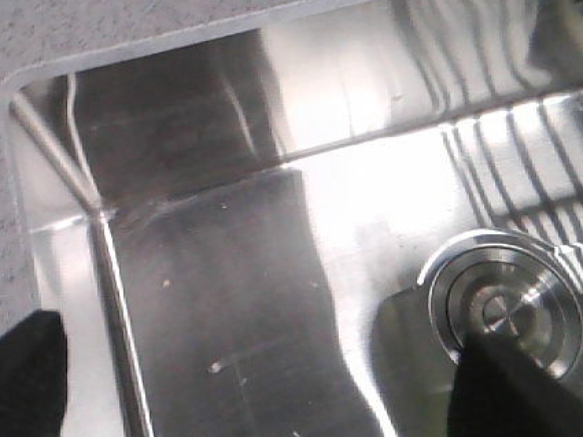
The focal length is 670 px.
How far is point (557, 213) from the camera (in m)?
0.528
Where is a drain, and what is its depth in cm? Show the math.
Location: (494, 281)
Endpoints: (425, 286), (581, 313)
Apparent size = sqrt((581 - 425)^2 + (313 - 286)^2) = 158 px
Real size ≈ 11.4 cm
Depth = focal length * real size / apparent size = 670 * 11.4 / 158 = 48.3 cm
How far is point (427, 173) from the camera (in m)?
0.541
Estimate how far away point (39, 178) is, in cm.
39.0
